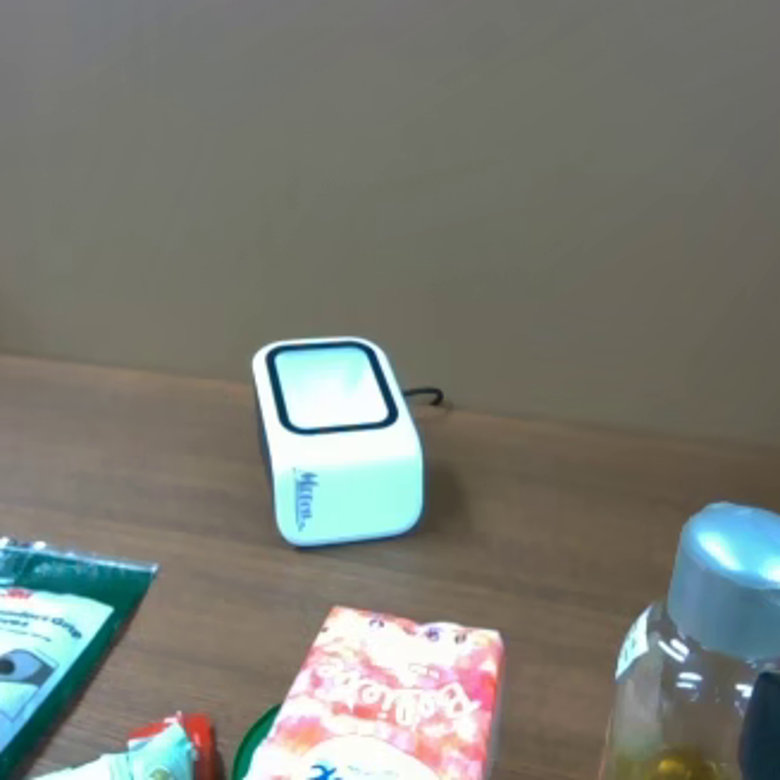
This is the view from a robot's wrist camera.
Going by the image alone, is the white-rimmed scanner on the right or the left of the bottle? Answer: left
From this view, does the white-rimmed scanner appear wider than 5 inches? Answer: no
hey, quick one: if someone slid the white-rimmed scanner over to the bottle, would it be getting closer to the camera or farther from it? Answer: closer
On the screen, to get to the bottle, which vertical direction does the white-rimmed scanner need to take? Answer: down
